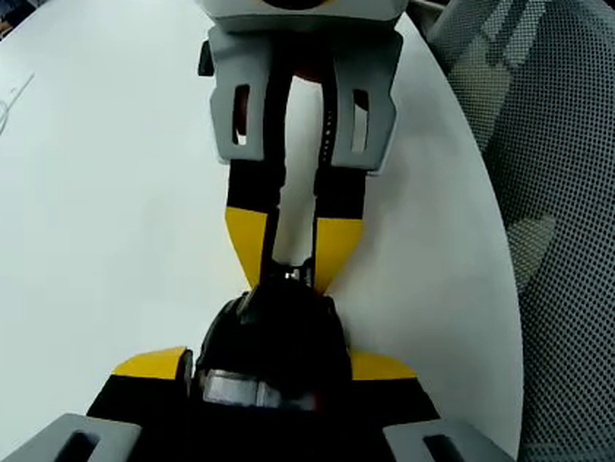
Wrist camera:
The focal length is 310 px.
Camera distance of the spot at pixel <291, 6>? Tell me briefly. Somewhere near 7.8 cm.
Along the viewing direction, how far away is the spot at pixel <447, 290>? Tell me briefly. Roughly 17.3 cm.
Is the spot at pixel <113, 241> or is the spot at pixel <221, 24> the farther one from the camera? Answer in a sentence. The spot at pixel <113, 241> is more distant.
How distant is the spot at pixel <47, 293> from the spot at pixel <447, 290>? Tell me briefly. Roughly 27.5 cm in a straight line.
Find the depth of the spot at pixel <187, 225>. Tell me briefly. Close to 19.0 cm.
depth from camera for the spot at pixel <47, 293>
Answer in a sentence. The camera is 16.5 cm from the spot at pixel <47, 293>.
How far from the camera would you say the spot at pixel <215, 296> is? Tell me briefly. 17.1 cm.
